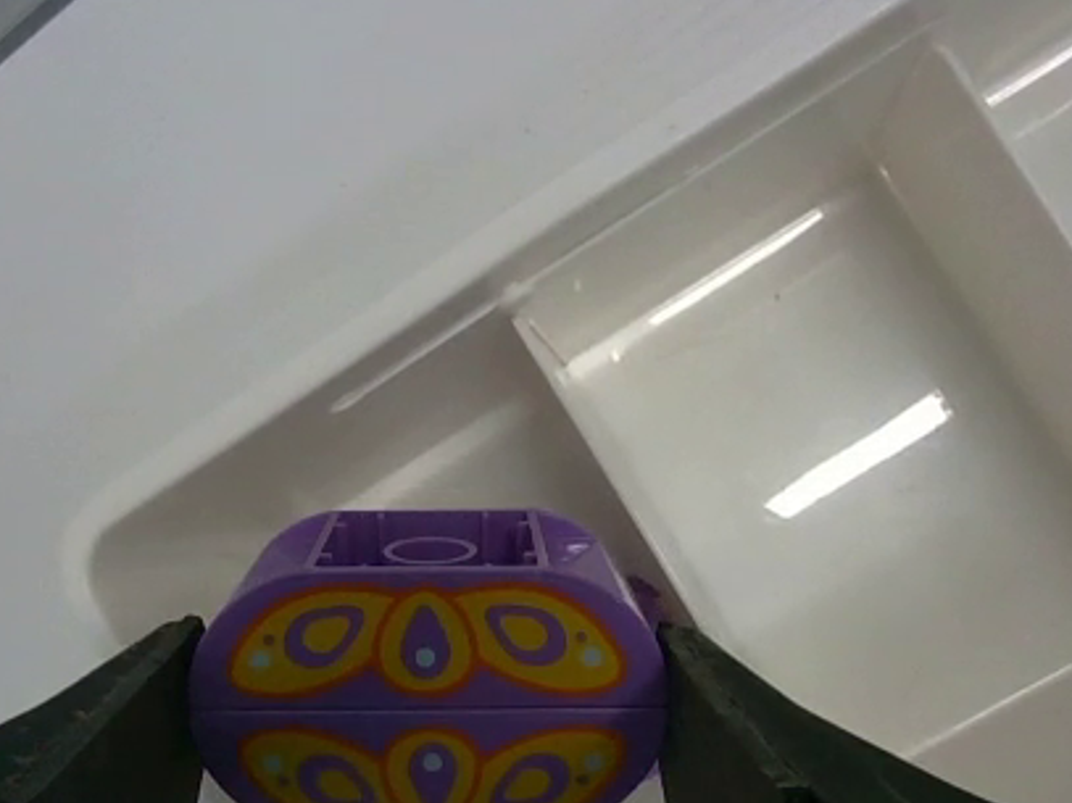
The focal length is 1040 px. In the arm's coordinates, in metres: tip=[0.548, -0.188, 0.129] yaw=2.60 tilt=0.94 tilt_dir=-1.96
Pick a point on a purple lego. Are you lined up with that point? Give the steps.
Purple lego: pixel (420, 680)
Going straight down, the gripper lands at: (431, 648)
Gap right in the picture ≈ 0.005 m
Gap up in the picture ≈ -0.001 m
Picture right, in the arm's axes = (cos(yaw), sin(yaw)) = (cos(2.60), sin(2.60)) = (-0.857, 0.516)
Picture up, in the arm's axes = (-sin(yaw), cos(yaw)) = (-0.516, -0.857)
Move = gap right * picture right + gap up * picture up = 0.005 * (-0.857, 0.516) + (-0.001) * (-0.516, -0.857) = (-0.004, 0.003) m
New position = tip + move = (0.548, -0.188) + (-0.004, 0.003) = (0.544, -0.185) m
Distance to move = sqrt((-0.004)^2 + 0.003^2) = 0.005 m
Lined up (within 0.02 m)? 0.005 < 0.02, so yes
